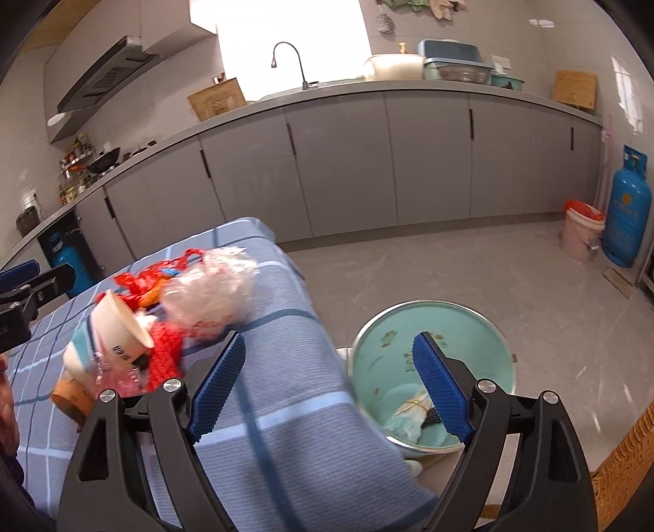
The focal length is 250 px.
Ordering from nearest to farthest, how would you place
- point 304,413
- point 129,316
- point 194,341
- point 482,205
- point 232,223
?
point 304,413 < point 129,316 < point 194,341 < point 232,223 < point 482,205

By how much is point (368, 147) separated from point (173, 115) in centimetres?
143.5

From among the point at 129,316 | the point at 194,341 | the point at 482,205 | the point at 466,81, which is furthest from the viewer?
the point at 482,205

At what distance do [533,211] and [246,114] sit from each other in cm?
161.9

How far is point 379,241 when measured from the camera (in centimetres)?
127.4

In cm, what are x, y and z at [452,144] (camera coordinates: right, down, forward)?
(57.2, -56.9, 95.2)

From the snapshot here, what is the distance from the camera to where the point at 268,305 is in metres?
0.255

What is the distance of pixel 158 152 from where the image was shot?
3.175 ft

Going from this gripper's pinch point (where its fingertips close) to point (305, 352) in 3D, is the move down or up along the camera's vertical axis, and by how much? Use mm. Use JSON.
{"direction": "down", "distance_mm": 31}

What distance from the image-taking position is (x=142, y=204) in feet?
3.703

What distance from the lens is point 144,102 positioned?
3.970 ft

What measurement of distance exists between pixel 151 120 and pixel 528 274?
2527 millimetres

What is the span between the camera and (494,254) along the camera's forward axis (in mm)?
1012

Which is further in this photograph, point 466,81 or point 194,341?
point 466,81

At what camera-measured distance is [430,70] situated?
0.899 metres

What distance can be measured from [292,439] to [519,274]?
114.1 centimetres

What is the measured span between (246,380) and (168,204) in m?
1.324

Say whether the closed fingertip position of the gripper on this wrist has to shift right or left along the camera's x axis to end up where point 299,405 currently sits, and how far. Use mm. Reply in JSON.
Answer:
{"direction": "left", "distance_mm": 21}

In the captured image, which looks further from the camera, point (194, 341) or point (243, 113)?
point (243, 113)

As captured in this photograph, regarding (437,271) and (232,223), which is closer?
(232,223)

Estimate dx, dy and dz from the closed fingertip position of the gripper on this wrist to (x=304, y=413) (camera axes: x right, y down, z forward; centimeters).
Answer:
(-1.7, 6.1, 2.0)

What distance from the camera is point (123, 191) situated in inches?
42.21

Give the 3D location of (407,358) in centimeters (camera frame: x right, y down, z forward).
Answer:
(14.4, 16.1, 41.9)

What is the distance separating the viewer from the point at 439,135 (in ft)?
3.063

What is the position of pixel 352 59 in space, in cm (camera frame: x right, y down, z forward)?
(15.1, -129.3, 115.6)

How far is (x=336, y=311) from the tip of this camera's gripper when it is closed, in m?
0.824

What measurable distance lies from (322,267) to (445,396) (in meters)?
1.116
